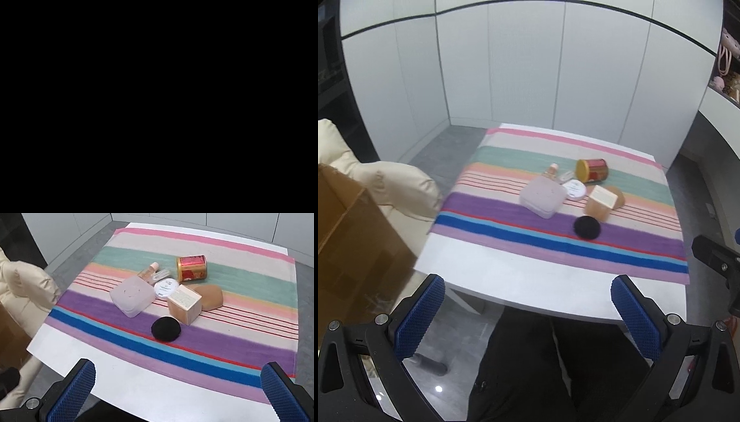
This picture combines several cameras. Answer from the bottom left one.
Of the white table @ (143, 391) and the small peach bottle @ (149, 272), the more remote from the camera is the small peach bottle.
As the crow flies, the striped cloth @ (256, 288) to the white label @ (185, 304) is nineteen centimetres.
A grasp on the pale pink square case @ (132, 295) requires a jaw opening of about eight centimetres.
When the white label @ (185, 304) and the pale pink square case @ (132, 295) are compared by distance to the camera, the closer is the white label.
